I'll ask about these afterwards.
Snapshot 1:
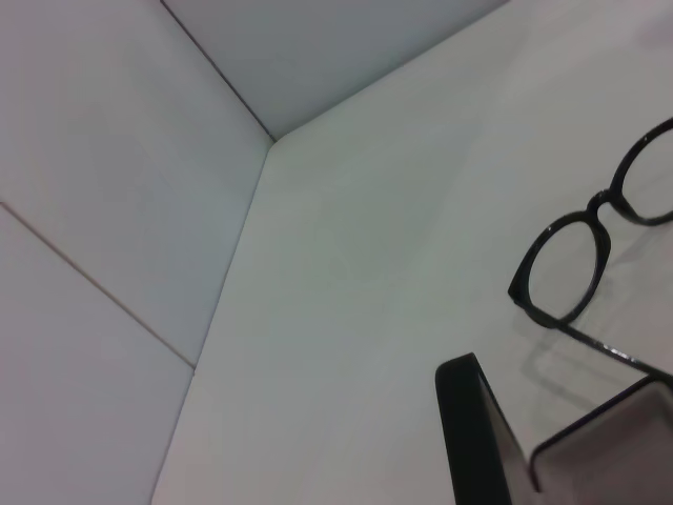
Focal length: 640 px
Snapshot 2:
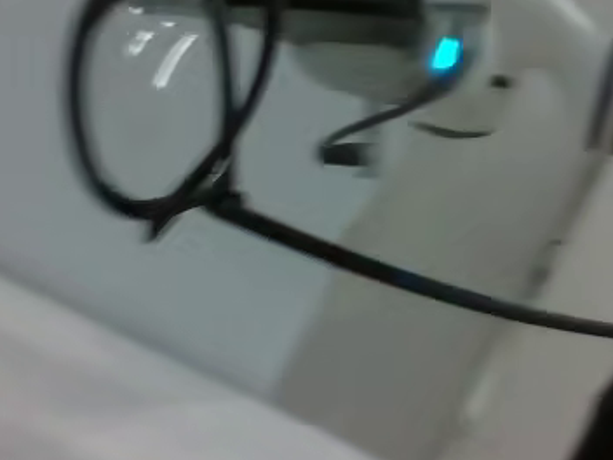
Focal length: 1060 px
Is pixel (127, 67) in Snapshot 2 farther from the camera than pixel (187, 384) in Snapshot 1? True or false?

True

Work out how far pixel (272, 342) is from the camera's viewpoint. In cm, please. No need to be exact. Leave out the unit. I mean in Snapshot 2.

84

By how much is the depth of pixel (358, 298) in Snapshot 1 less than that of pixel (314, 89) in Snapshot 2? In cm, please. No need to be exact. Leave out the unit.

33

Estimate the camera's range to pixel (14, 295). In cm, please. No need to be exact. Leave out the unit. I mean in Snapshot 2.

81

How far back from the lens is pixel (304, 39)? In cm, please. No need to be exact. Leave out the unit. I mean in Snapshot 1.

76

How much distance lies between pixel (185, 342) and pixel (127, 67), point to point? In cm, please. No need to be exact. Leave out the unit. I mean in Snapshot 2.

22

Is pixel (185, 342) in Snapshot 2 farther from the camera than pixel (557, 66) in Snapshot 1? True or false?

True

